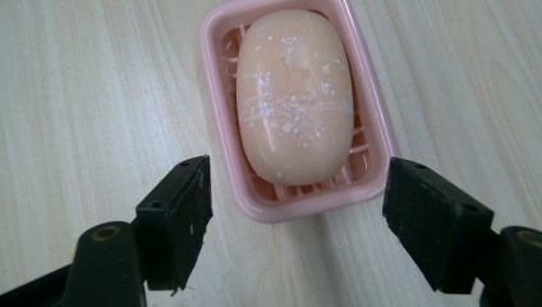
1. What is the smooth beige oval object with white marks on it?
It looks like a bar of soap.
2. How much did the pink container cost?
I can't tell what the pink container cost from the photo.
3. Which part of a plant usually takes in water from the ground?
The roots
4. What's the z-distance of the soap at [294, 96] from the camera?
5.1 inches
5. The surface at [70, 210] vs the surface at [520, 270]: how much deeper into the scene is the first?
4.8 inches
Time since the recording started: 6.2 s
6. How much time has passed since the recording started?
6.2 s have passed since the recording started.
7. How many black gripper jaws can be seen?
Two black gripper jaws can be seen.
